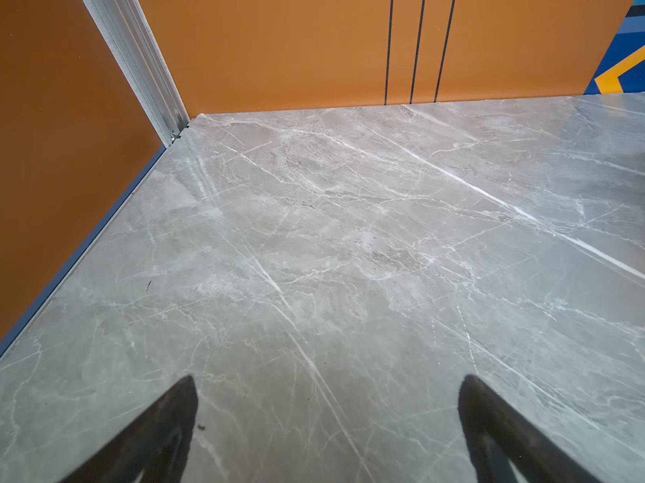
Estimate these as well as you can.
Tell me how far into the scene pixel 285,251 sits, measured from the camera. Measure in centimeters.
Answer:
Roughly 22.7 cm from the viewpoint.
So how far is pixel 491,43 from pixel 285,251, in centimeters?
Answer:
That's roughly 37.0 cm.
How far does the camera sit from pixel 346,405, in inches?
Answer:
I'd say 5.9 in.
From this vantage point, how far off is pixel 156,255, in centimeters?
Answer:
23.9 cm from the camera.
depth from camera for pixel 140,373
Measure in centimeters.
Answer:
Approximately 17.5 cm.
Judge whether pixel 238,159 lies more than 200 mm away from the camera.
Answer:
Yes
